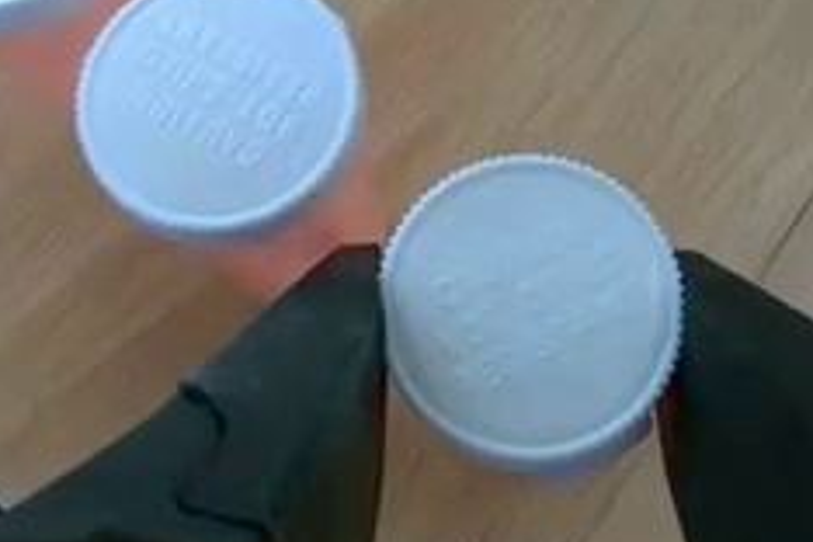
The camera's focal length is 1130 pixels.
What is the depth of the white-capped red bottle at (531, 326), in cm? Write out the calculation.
Physical span ~ 2.7 cm
Endpoints: (531, 158), (531, 474)
Span in pixels = 474 - 158 = 316 px
Depth = focal length * physical span / span in pixels = 1130 * 2.7 / 316 = 9.7 cm
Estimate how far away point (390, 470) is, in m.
0.149
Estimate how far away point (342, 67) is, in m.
0.103
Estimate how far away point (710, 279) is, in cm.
9.7
